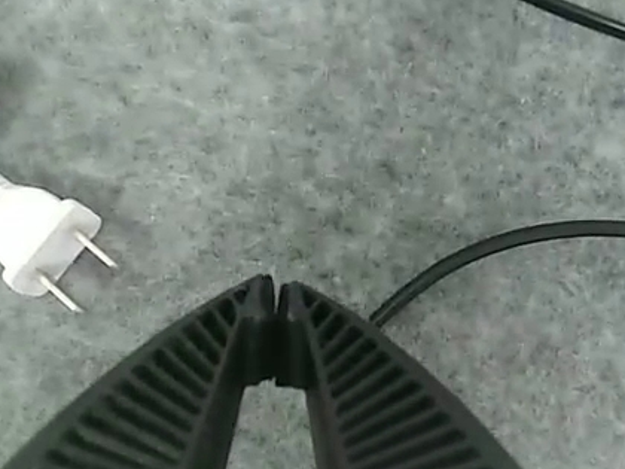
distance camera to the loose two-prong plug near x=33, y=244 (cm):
15.6
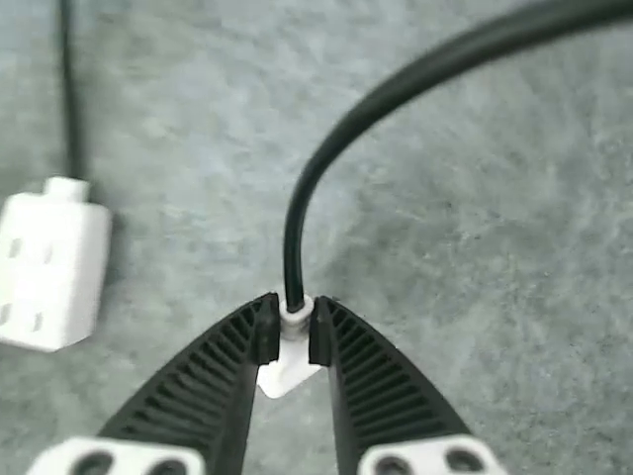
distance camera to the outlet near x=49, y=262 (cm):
15.8
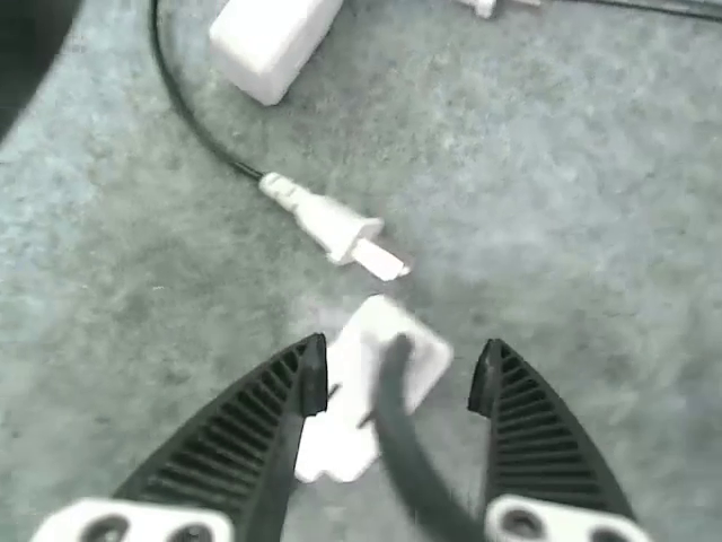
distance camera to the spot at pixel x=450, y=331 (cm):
16.9
